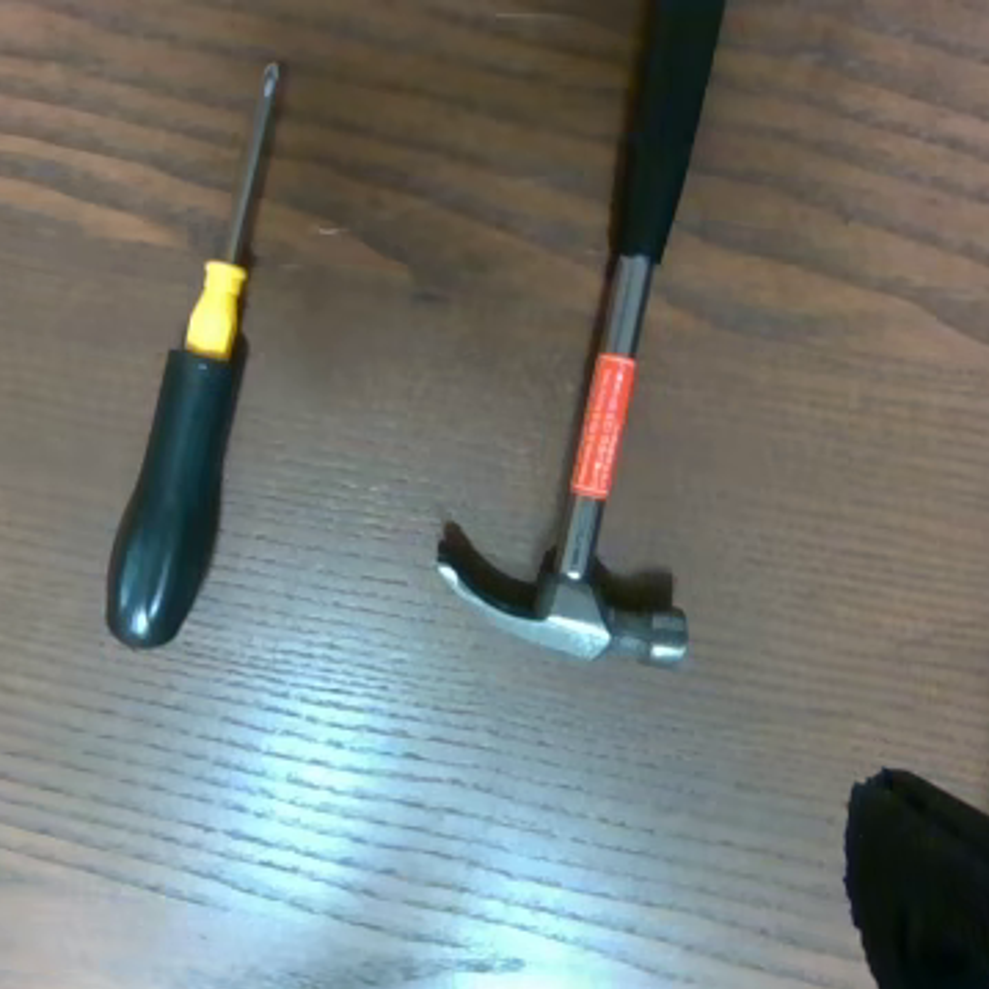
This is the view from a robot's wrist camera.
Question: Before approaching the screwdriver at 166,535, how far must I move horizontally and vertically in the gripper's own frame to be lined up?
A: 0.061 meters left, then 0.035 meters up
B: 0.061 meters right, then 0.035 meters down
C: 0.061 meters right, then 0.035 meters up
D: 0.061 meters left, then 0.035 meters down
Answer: D

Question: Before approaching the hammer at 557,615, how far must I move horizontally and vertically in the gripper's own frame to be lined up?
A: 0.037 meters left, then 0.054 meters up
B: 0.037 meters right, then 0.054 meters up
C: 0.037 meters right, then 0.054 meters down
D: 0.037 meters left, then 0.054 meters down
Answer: C

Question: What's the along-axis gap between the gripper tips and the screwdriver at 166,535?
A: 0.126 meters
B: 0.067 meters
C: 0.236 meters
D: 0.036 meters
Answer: A

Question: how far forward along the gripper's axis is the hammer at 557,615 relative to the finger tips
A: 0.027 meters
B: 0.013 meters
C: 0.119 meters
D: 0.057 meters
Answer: C

